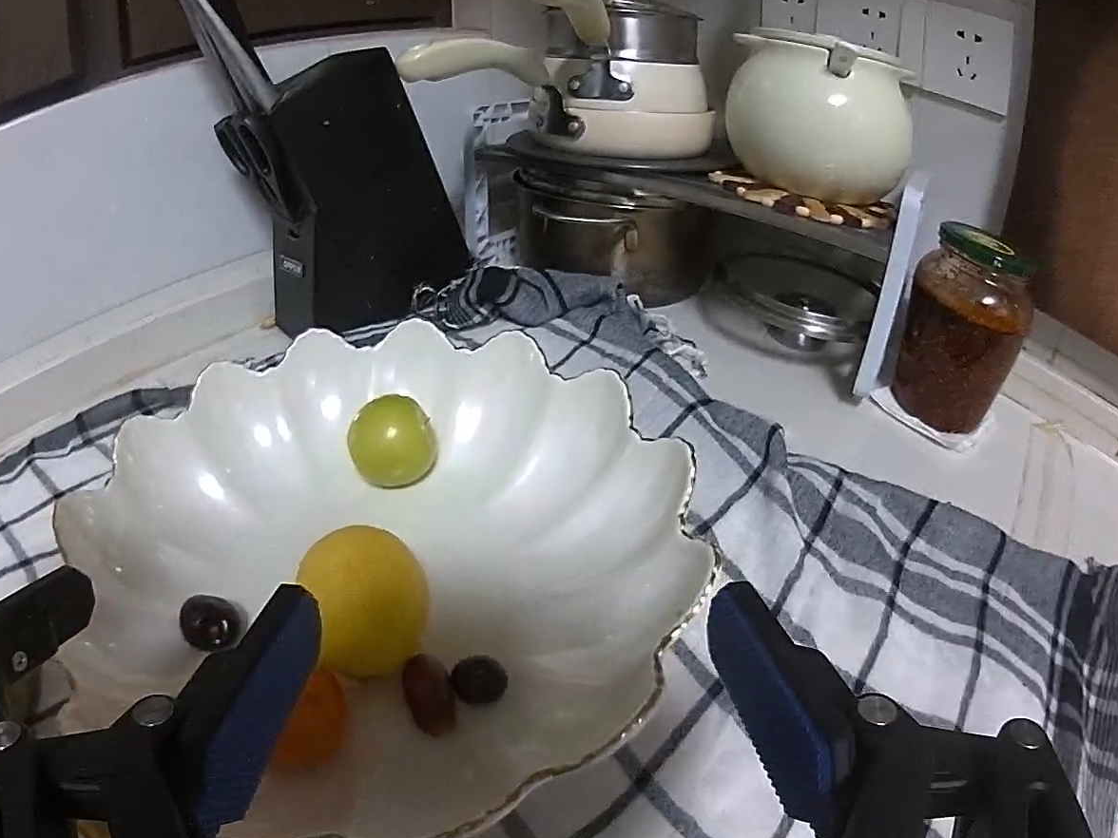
Picture-wise, does getting the white scalloped bowl at pixel (x=552, y=526) to the sauce jar at pixel (x=961, y=332) require moving it down or up?
up
Which way, left or right, should the dark plum at pixel (x=210, y=621) be dragged across the image to reach the sauce jar at pixel (x=961, y=332)?
right
left or right: which way does the dark plum at pixel (x=210, y=621) go to reach the dark grape at pixel (x=478, y=678)?
right
